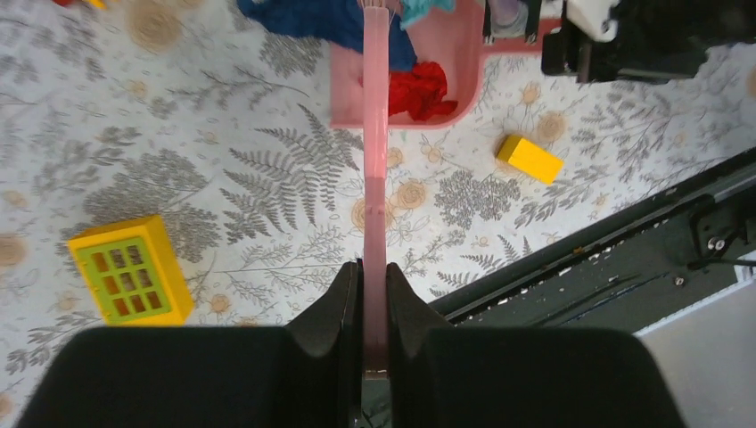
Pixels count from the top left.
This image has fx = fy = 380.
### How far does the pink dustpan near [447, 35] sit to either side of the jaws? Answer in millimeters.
58 mm to the right

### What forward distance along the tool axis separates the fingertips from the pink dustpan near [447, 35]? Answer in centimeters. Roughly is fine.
about 24 cm

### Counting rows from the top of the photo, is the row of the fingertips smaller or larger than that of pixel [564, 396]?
smaller

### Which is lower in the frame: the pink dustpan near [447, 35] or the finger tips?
the finger tips

